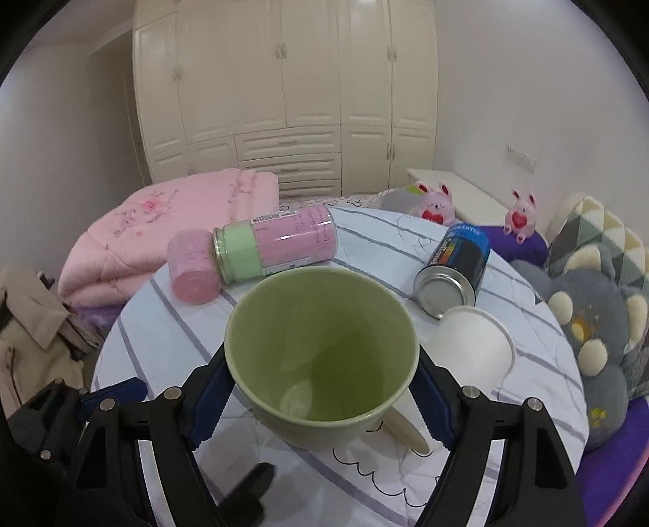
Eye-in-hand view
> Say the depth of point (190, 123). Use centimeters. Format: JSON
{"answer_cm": 143.1}
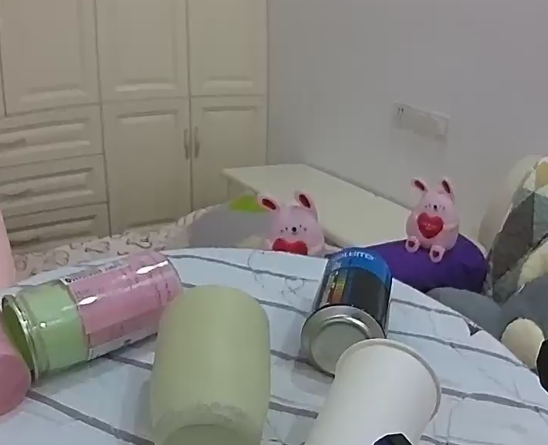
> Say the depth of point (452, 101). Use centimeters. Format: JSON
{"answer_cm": 134.2}
